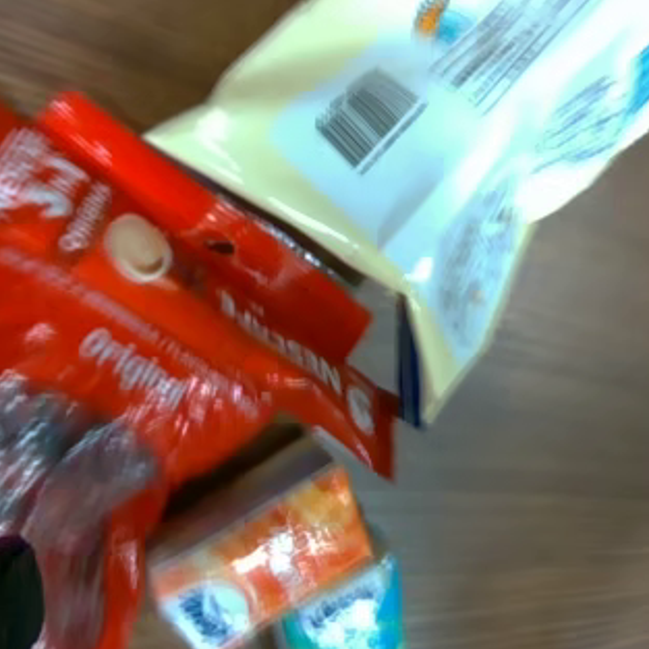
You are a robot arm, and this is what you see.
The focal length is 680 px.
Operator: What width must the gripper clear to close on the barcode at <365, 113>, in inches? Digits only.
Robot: 0.6
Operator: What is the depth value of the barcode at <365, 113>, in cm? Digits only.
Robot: 17.4
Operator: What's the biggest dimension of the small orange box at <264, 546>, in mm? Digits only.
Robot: 72
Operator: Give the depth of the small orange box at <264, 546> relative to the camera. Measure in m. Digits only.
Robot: 0.226
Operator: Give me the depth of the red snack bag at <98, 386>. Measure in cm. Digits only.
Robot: 16.7
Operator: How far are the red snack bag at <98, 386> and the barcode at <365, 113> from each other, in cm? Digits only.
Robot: 9.7
